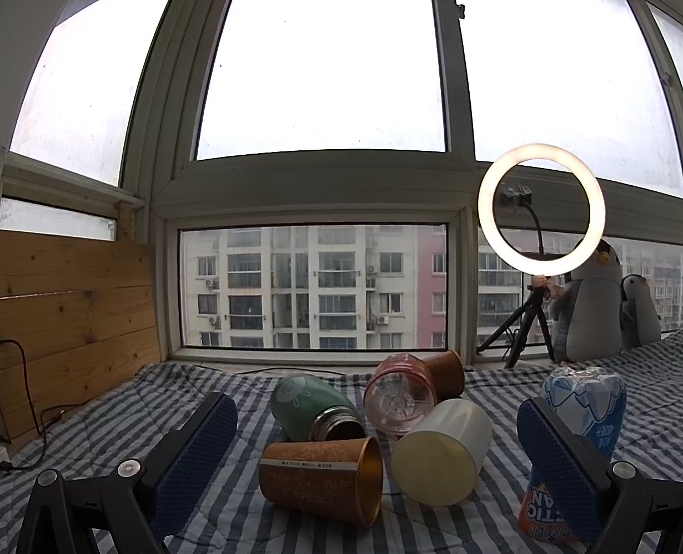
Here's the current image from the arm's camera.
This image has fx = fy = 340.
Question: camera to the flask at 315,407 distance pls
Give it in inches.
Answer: ~12.3 inches

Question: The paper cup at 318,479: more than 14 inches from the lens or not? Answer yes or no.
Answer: No

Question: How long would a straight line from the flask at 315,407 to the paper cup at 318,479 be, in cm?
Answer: ~10.8 centimeters

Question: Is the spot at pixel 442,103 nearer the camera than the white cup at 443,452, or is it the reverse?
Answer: The white cup at 443,452

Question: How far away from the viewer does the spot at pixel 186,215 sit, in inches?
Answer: ~27.8 inches

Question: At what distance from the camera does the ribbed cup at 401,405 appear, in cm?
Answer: ~35.7 centimeters

